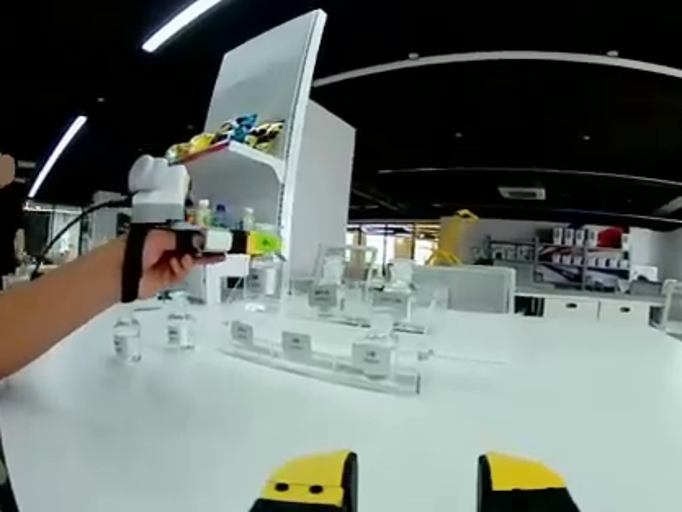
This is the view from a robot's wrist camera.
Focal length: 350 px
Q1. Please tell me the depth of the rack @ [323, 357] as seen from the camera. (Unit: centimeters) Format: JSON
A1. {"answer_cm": 44}

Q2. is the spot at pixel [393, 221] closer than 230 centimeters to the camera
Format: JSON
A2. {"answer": false}

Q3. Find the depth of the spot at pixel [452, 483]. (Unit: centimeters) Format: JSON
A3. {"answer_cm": 19}

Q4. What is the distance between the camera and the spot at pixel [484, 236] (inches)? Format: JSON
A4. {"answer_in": 214}

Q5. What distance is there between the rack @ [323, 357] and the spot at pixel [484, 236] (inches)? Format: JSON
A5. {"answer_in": 219}

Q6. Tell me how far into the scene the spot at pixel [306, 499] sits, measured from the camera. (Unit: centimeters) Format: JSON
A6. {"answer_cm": 7}

